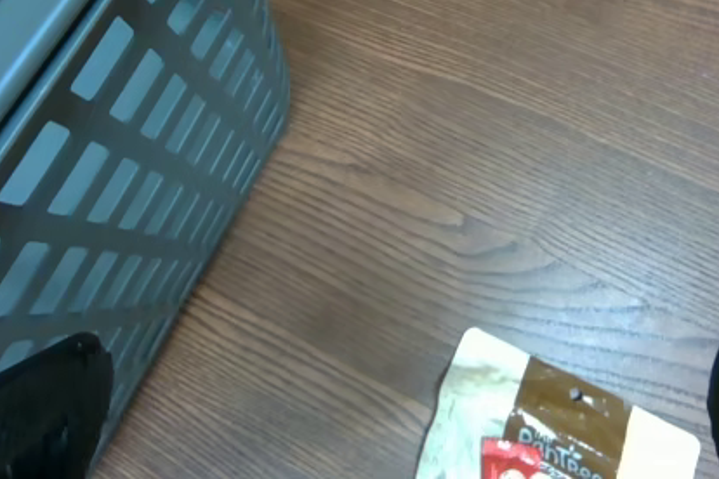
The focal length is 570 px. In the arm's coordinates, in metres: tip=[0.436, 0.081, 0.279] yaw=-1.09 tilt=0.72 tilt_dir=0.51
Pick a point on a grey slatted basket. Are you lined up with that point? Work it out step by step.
Grey slatted basket: at (63, 172)
Spot straight below the gripper: (411, 334)
Offset right in the picture ≈ -0.108 m
Offset up in the picture ≈ 0.052 m
Picture right, in the arm's axes = (cos(yaw), sin(yaw)) = (cos(-1.09), sin(-1.09)) = (0.462, -0.887)
Picture up, in the arm's axes = (-sin(yaw), cos(yaw)) = (0.887, 0.462)
Move = offset right × picture right + offset up × picture up = -0.108 × (0.462, -0.887) + 0.052 × (0.887, 0.462) = (-0.004, 0.120) m
Goal = tip + move = (0.436, 0.081) + (-0.004, 0.120) = (0.432, 0.201) m
Distance to move = √((-0.004)² + 0.120²) = 0.120 m
Lined up (within 0.02 m)? 0.120 ≥ 0.02, so no
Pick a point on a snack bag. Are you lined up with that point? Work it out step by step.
Snack bag: at (511, 400)
Spot straight below the gripper: (411, 334)
Offset right in the picture ≈ 0.062 m
Offset up in the picture ≈ -0.038 m
Picture right, in the arm's axes = (cos(yaw), sin(yaw)) = (cos(-1.09), sin(-1.09)) = (0.462, -0.887)
Picture up, in the arm's axes = (-sin(yaw), cos(yaw)) = (0.887, 0.462)
Move = offset right × picture right + offset up × picture up = 0.062 × (0.462, -0.887) + (-0.038) × (0.887, 0.462) = (-0.005, -0.073) m
Goal = tip + move = (0.436, 0.081) + (-0.005, -0.073) = (0.431, 0.008) m
Distance to move = √((-0.005)² + (-0.073)²) = 0.073 m
Lined up (within 0.02 m)? 0.073 ≥ 0.02, so no
